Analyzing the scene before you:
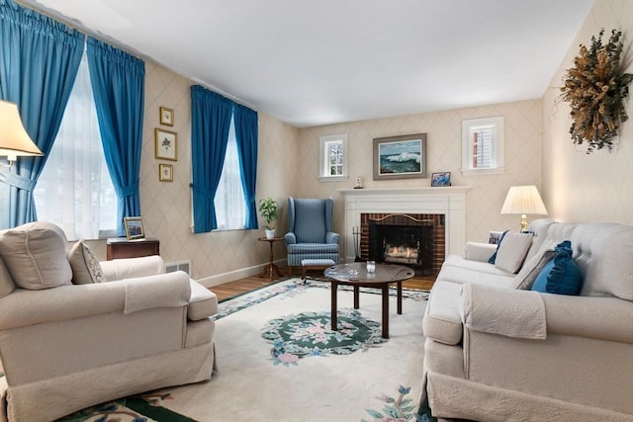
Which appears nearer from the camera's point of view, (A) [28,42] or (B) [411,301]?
(A) [28,42]

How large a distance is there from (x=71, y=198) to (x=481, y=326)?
10.8 ft

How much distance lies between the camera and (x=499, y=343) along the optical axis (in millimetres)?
1479

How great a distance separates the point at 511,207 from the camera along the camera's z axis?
3.97m

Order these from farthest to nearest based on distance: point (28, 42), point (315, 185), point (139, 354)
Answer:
point (315, 185) > point (28, 42) > point (139, 354)

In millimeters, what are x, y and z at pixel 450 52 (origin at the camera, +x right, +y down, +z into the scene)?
(1379, -1628, 3311)

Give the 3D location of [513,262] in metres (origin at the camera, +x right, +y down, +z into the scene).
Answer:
(1.75, 0.46, 2.86)

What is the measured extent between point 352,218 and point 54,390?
4.71 m

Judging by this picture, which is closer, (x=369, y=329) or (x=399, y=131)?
(x=369, y=329)

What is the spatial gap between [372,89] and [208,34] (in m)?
2.19

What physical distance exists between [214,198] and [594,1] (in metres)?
4.22

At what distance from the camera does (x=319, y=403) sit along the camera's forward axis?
5.56 ft

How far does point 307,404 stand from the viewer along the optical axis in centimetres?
168

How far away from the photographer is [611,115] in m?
2.15

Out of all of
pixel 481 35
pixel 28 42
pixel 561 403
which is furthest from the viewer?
pixel 481 35

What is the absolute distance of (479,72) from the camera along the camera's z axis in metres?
3.77

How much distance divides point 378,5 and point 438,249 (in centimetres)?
379

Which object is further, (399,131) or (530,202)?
(399,131)

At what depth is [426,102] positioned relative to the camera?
4.79m

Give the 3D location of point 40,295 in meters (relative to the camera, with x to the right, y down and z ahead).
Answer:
(-1.30, 0.40, 1.51)

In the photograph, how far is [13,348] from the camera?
1459 millimetres

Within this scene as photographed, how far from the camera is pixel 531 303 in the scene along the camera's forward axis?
4.71 feet

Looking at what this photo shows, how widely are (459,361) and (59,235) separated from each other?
2.10 meters
